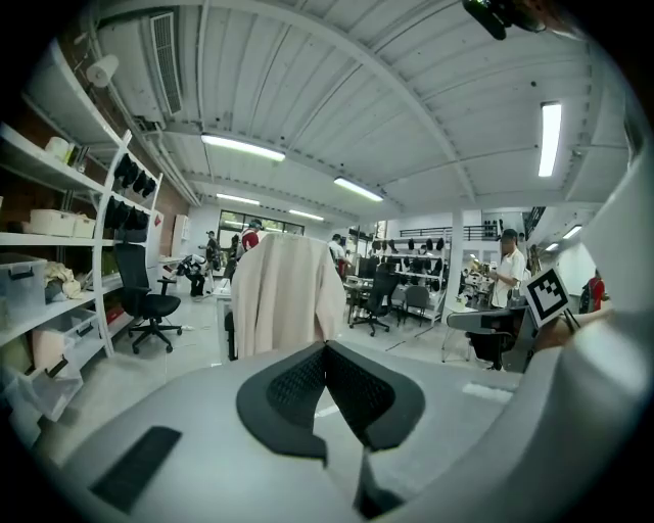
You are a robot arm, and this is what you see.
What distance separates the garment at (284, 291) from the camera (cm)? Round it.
About 57 centimetres.

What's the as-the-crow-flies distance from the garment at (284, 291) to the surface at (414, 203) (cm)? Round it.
About 460 centimetres.

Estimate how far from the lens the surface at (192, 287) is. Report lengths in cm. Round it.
About 279 centimetres.

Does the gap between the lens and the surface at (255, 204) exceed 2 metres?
Yes.

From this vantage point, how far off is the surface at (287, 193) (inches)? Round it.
About 174 inches.

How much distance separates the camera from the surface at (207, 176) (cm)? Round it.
About 323 centimetres.

